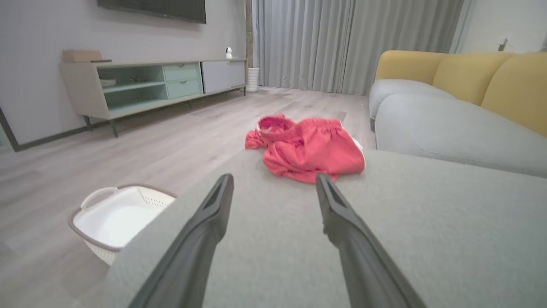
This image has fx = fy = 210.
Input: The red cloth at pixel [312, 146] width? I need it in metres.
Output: ~0.1 m
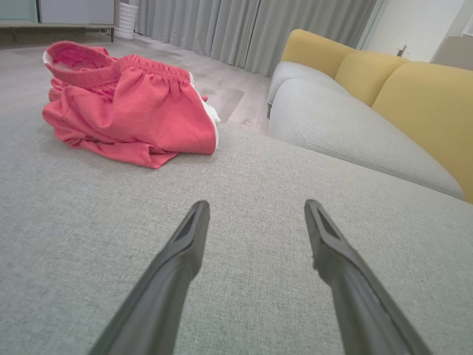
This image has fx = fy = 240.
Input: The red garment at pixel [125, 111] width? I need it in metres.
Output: ~0.1 m
